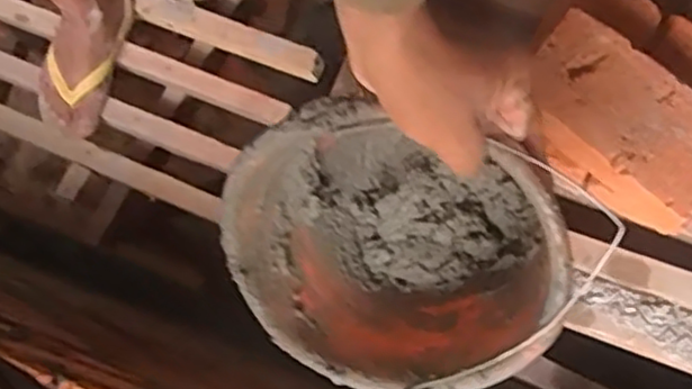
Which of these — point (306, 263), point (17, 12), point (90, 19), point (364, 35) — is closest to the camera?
point (364, 35)

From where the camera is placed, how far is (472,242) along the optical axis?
0.602 metres

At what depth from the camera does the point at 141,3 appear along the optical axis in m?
1.201

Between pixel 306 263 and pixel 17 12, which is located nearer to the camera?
pixel 306 263

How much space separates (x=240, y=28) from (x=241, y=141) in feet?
0.559

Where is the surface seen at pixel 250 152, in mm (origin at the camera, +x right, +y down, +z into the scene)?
(-63, -27, 512)

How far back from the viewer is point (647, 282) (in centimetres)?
68.8

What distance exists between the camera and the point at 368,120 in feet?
1.498

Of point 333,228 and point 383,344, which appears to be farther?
point 333,228

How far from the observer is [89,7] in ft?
3.677

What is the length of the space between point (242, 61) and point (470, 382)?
2.846ft

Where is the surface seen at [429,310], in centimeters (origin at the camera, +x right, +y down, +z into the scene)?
(7.0, 9.7, 60.5)

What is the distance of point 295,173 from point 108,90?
71.5 cm

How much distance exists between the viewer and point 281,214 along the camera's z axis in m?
0.588

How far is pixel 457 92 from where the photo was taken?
395 mm

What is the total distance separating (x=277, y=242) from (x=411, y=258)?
11.3cm

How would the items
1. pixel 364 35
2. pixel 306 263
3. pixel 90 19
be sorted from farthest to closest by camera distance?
pixel 90 19 > pixel 306 263 > pixel 364 35

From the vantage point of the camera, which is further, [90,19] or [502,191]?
[90,19]

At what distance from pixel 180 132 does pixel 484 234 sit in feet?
2.193

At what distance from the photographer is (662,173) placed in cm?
61.2

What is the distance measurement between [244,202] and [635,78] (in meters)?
0.360

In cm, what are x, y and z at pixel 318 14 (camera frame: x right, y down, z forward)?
(-7.7, -56.7, 243.1)

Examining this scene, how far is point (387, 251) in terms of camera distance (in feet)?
2.046
